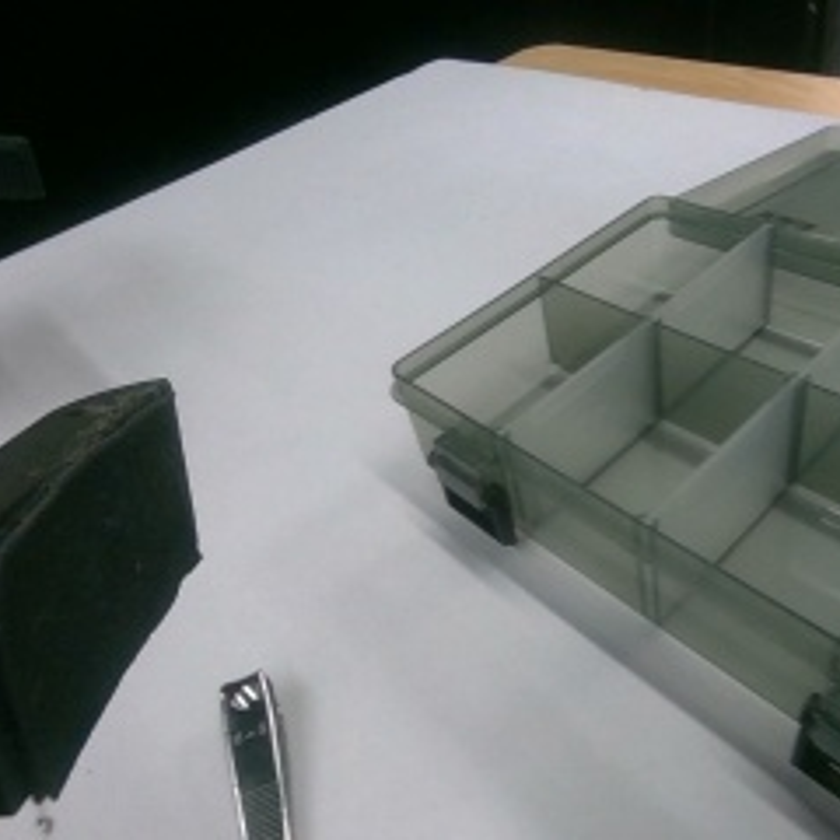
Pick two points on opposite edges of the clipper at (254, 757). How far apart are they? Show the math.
Real size ≈ 1.3 cm
Edges: (231, 760), (286, 754)
Size in the image = √((286 - 231)² + (760 - 754)²) = 55 px
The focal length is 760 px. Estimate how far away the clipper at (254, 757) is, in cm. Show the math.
Distance = focal length × real size / size in the image = 760 × 1.3 / 55 = 18.0 cm
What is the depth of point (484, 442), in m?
0.20
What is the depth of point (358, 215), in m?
0.41
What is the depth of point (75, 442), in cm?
7.2
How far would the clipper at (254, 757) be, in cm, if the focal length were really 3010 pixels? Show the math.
Distance = focal length × real size / size in the image = 3010 × 1.3 / 55 = 71.1 cm
